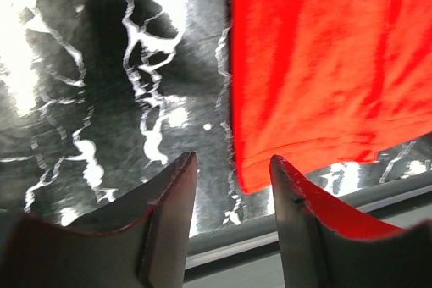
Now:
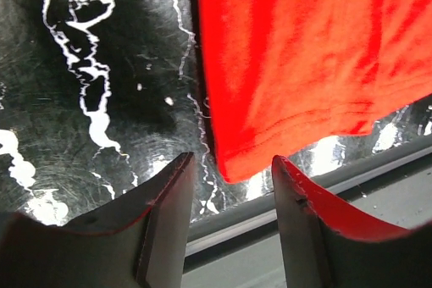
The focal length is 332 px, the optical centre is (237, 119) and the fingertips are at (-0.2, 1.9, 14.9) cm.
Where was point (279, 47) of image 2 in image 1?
[295, 84]
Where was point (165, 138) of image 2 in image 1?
[201, 156]
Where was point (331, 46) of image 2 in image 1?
[340, 85]
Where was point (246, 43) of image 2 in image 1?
[268, 79]
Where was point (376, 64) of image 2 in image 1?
[379, 102]
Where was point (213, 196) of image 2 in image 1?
[235, 208]
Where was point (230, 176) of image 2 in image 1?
[247, 187]
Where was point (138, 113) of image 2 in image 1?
[182, 134]
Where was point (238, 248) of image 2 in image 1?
[255, 258]
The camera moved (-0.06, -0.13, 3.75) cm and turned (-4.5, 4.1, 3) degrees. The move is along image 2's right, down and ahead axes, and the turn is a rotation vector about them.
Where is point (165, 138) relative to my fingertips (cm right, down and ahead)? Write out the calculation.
Same point in image 1: (201, 156)
Lens distortion: small
Corrected for the turn = (201, 156) rotated by (4.5, -4.1, -3) degrees = (178, 132)
Disparity in x = 178 − 165 = 13 px
Pixels from centre = 178 − 237 = -59 px
Depth = (focal length × move right − pixels from centre × move ahead) ÷ disparity = (332 × (-0.06) − (-59) × 3.75) ÷ 13 = (-19.92 − (-221.25)) ÷ 13 = 201.33 ÷ 13 = 15.5 cm
Right of the camera = (x − centre x) × depth ÷ focal length = (165 − 237) × 15.5 ÷ 332 = -3.4 cm
Down from the camera = (y − centre y) × depth ÷ focal length = (138 − 119) × 15.5 ÷ 332 = 0.9 cm
From the fingertips = (right, down, depth) − fingertips = (-3.4, 0.9, 15.5) − (-0.2, 1.9, 14.9) = (-3.2, -1.0, 0.6) cm
Between the fingers? maybe
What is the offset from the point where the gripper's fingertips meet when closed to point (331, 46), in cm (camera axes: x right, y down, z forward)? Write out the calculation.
Same point in image 1: (340, 85)
Lens distortion: small
Corrected for the turn = (340, 85) rotated by (4.5, -4.1, -3) degrees = (313, 55)
Disparity in x = 313 − 331 = -18 px
Pixels from centre = 313 − 237 = 76 px
Depth = (focal length × move right − pixels from centre × move ahead) ÷ disparity = (332 × (-0.06) − 76 × 3.75) ÷ (-18) = (-19.92 − 285) ÷ (-18) = -304.92 ÷ (-18) = 16.9 cm
Right of the camera = (x − centre x) × depth ÷ focal length = (331 − 237) × 16.9 ÷ 332 = 4.8 cm
Down from the camera = (y − centre y) × depth ÷ focal length = (46 − 119) × 16.9 ÷ 332 = -3.7 cm
From the fingertips = (right, down, depth) − fingertips = (4.8, -3.7, 16.9) − (-0.2, 1.9, 14.9) = (5.0, -5.6, 2.0) cm
Between the fingers? no
